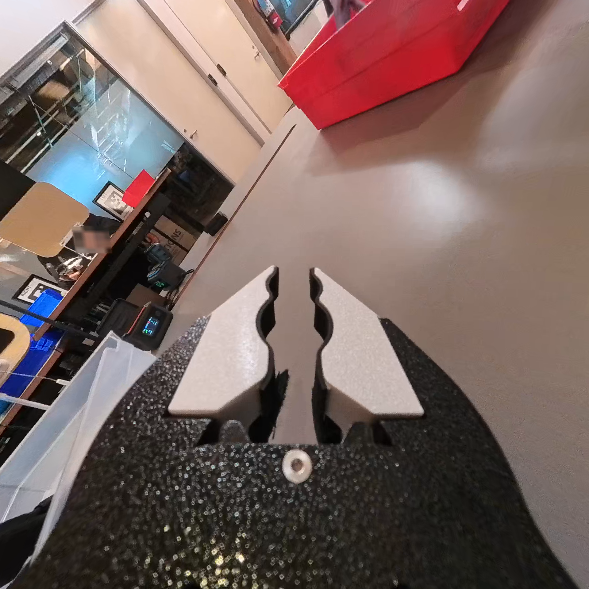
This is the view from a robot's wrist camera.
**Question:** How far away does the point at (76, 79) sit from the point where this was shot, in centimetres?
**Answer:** 288.7

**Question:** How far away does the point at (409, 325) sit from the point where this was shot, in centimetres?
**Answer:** 15.7

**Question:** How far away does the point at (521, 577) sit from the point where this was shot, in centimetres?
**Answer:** 3.8

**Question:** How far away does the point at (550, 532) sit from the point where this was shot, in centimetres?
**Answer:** 8.5

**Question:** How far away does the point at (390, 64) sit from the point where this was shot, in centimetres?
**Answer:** 29.5

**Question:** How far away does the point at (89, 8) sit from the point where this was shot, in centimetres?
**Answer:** 282.5

